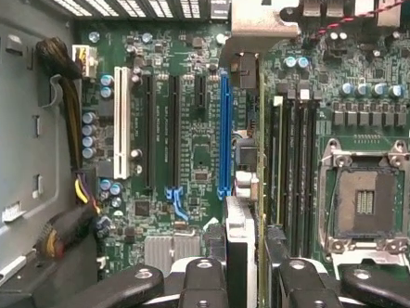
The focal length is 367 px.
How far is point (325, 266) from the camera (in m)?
0.300
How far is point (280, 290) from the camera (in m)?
0.104
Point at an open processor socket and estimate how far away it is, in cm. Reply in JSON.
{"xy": [362, 200], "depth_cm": 30.0}
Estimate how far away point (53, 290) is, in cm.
20.3
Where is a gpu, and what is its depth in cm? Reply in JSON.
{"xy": [245, 243], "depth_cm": 13.0}
